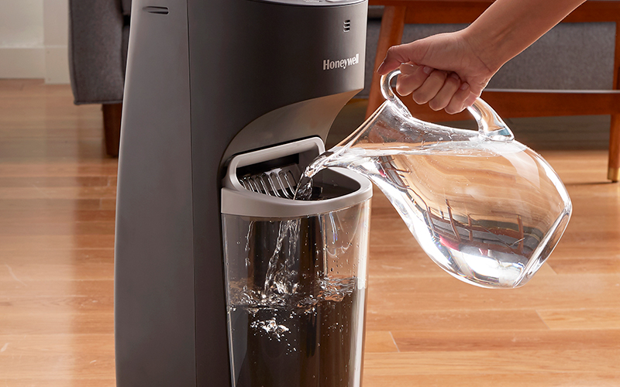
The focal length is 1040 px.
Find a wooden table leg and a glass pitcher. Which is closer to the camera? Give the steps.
Wooden table leg: pixel (382, 47), depth: about 193.4 cm
Glass pitcher: pixel (460, 190), depth: about 103.0 cm
Comparison: 103.0 < 193.4
Closer to the camera: glass pitcher
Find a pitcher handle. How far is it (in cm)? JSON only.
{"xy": [477, 111], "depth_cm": 111.8}
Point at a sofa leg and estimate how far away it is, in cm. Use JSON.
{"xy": [111, 128], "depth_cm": 231.6}
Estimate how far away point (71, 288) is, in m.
1.577
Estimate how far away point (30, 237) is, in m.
1.781
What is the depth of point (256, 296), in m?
1.092
